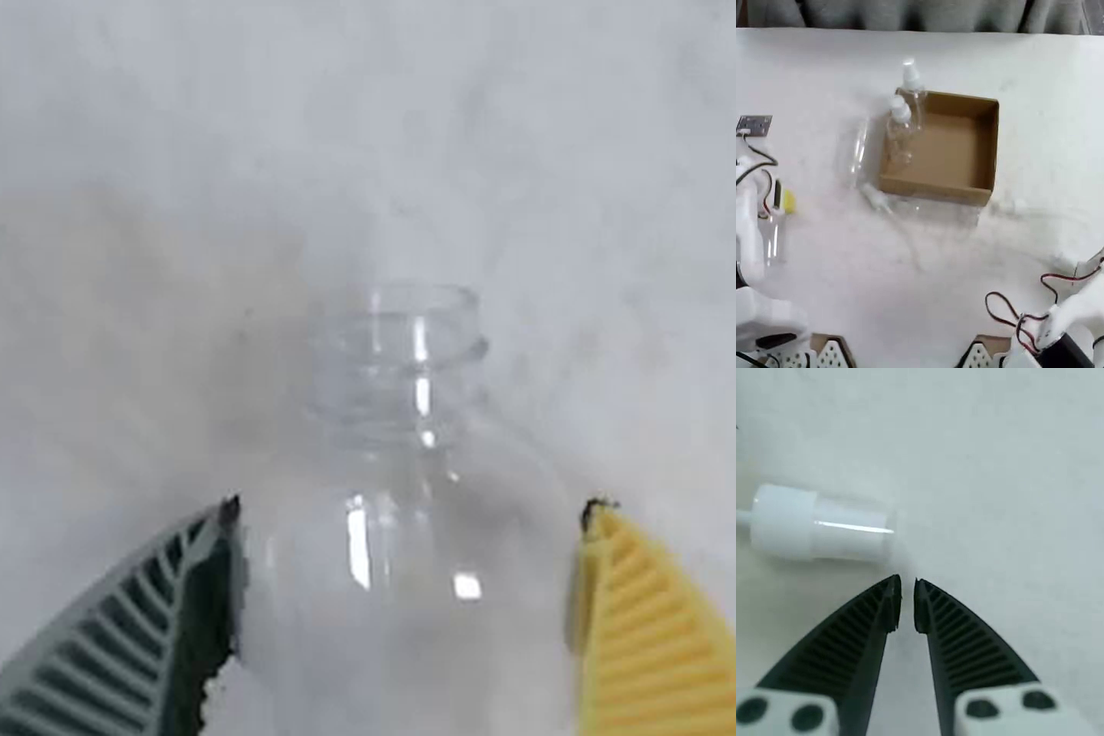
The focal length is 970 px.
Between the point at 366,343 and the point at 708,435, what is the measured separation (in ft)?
0.16

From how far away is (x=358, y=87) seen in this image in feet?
0.41

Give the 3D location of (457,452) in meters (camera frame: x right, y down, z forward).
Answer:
(0.012, 0.012, 0.134)

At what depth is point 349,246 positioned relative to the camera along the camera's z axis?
0.421 ft

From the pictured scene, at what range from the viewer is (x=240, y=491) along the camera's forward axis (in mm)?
136

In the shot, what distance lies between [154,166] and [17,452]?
4.5 centimetres

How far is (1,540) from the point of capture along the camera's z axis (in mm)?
138

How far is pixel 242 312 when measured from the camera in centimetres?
13.1

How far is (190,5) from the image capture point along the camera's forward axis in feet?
0.40

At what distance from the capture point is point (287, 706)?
0.469ft

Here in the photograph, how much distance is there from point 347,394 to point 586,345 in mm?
33

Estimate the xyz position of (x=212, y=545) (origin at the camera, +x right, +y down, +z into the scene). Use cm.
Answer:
(-1.9, 2.1, 11.6)

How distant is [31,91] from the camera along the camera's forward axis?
0.407 feet

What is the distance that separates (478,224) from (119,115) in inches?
1.91

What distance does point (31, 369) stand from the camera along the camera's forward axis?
0.435ft

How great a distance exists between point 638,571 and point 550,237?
4.4cm

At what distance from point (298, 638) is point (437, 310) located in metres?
0.05

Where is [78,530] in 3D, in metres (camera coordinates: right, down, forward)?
(-0.042, 0.023, 0.138)
